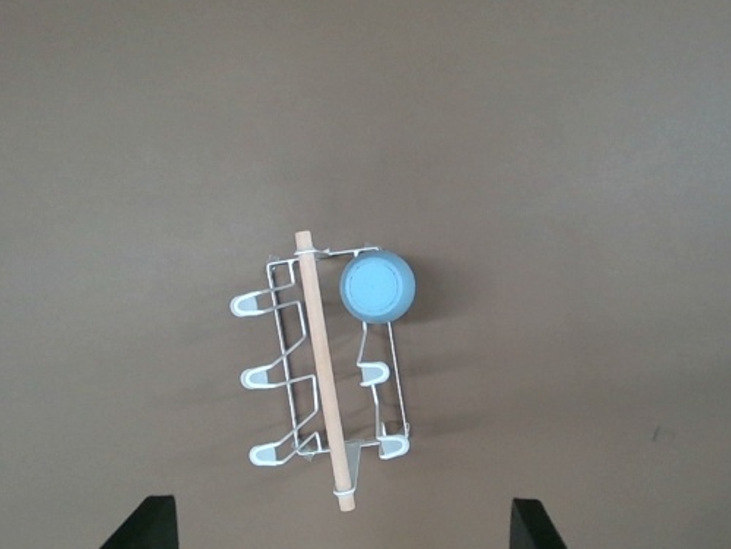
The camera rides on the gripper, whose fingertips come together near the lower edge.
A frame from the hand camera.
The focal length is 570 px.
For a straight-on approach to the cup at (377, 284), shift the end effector 1 centimetre right and 6 centimetres up.
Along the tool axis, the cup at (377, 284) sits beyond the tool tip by 34 centimetres.
